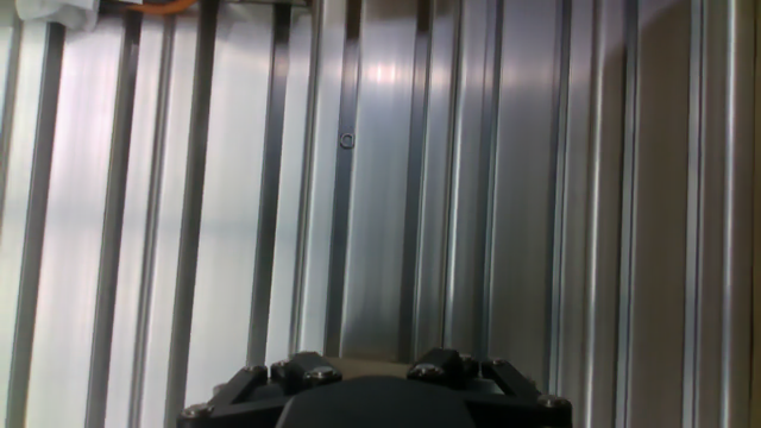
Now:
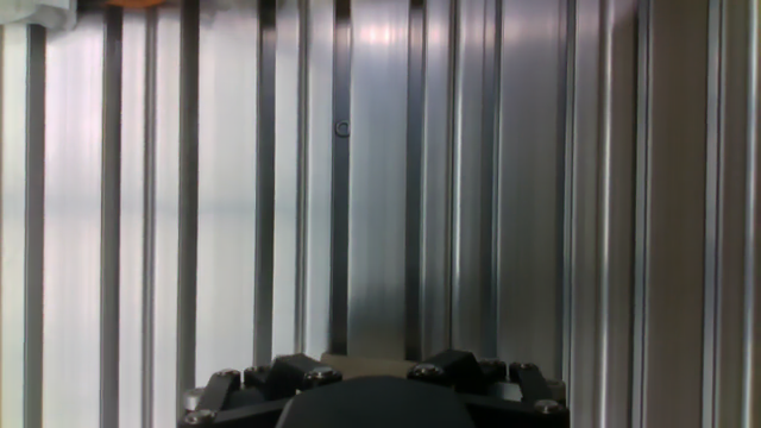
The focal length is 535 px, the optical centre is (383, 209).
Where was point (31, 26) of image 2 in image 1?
[51, 25]
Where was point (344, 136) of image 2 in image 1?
[348, 147]
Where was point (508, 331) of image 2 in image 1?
[498, 347]
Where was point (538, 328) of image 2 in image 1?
[527, 346]
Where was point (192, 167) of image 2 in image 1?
[198, 170]
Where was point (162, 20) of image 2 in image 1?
[179, 29]
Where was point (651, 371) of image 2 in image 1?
[634, 393]
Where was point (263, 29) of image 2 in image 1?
[276, 43]
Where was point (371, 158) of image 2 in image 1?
[373, 172]
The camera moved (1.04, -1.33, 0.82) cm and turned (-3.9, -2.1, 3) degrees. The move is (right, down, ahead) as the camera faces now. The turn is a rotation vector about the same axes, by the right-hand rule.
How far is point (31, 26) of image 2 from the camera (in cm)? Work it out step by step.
Match in image 1: (51, 25)
Lens distortion: small
Without the rotation = (51, 25) rotated by (3.9, 2.1, -3) degrees = (60, 5)
Shift in x = 60 − 31 = 29 px
Pixels from centre = 60 − 383 = -323 px
Depth = (focal length × move right − pixels from centre × move ahead) ÷ shift = (535 × 1.04 − (-323) × 0.82) ÷ 29 = (556.4 − (-264.86)) ÷ 29 = 821.26 ÷ 29 = 28.3 cm
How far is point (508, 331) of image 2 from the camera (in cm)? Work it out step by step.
Match in image 1: (498, 347)
Lens distortion: small
Without the rotation = (498, 347) rotated by (3.9, 2.1, -3) degrees = (523, 303)
Shift in y = 303 − 331 = -28 px
Pixels from centre = 303 − 209 = 94 px
Depth = (focal length × move down − pixels from centre × move ahead) ÷ shift = (535 × (-1.33) − 94 × 0.82) ÷ (-28) = (-711.55 − 77.08) ÷ (-28) = -788.63 ÷ (-28) = 28.2 cm
